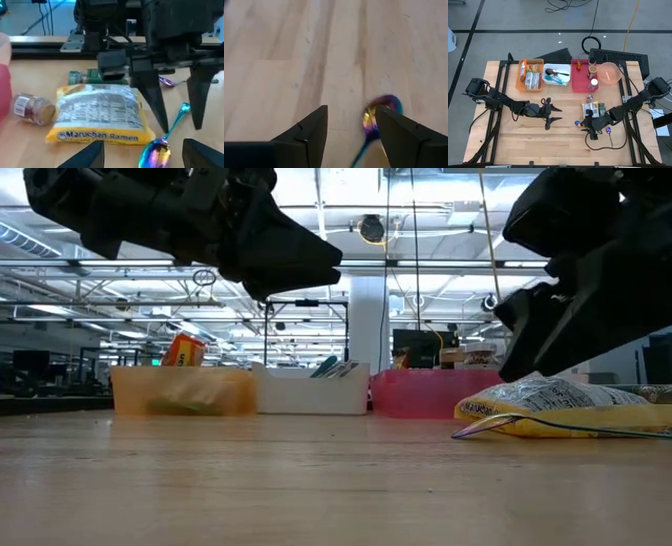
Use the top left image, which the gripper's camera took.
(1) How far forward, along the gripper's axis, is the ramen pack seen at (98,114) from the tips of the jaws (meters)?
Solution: 0.176 meters
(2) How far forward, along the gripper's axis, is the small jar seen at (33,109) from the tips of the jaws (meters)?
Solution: 0.199 meters
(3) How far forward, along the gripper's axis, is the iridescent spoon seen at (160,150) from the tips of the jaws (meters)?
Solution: 0.136 meters
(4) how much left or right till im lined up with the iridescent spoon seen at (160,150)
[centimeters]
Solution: 3.7 centimeters right
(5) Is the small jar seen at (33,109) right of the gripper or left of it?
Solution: left
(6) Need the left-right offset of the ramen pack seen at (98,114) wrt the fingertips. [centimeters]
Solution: 4.2 centimeters left
